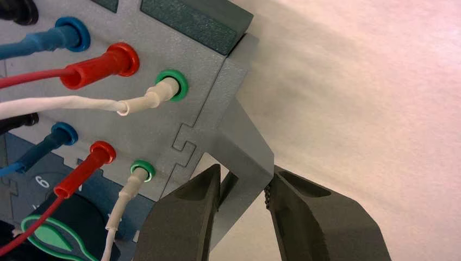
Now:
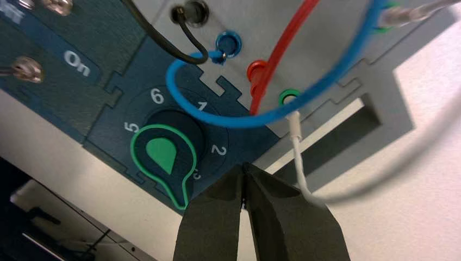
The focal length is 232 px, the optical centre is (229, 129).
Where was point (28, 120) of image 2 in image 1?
out of view
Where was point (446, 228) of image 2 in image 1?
[430, 145]
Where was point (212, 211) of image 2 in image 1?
on the gripper
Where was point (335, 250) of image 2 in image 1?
on the gripper
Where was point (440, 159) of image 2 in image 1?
[367, 44]
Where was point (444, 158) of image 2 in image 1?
[371, 40]
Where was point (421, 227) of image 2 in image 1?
[395, 153]
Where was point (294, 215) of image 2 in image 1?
on the gripper
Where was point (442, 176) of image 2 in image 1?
[384, 69]
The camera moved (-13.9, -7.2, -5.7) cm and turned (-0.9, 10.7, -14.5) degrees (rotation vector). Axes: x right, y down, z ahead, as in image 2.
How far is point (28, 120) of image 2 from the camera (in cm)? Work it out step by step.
In image 1: out of view, so can't triangulate
Depth ~ 28.0 cm
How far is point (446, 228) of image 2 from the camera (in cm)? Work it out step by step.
In image 1: (430, 145)
Lens distortion: small
Corrected for the turn = (430, 145) rotated by (0.9, -10.7, 14.5) degrees = (356, 178)
Shift in x = 356 - 446 = -90 px
Pixels from centre = 356 - 229 = 127 px
Depth = (focal length * move right - pixels from centre * move ahead) / shift = (232 * (-13.9) - 127 * (-5.7)) / (-90) = (-3224.8 - (-723.9)) / (-90) = -2500.9 / (-90) = 27.8 cm
